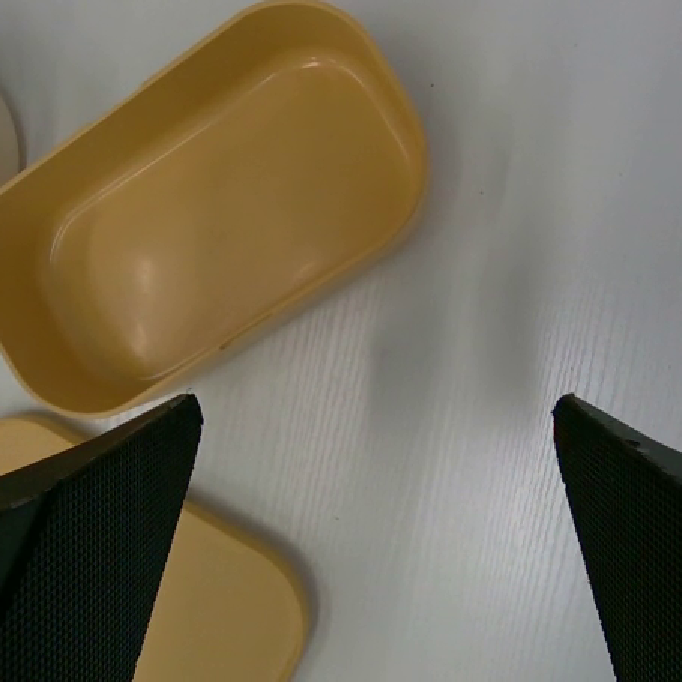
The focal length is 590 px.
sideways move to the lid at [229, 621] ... left 7 cm
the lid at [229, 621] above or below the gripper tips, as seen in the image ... below
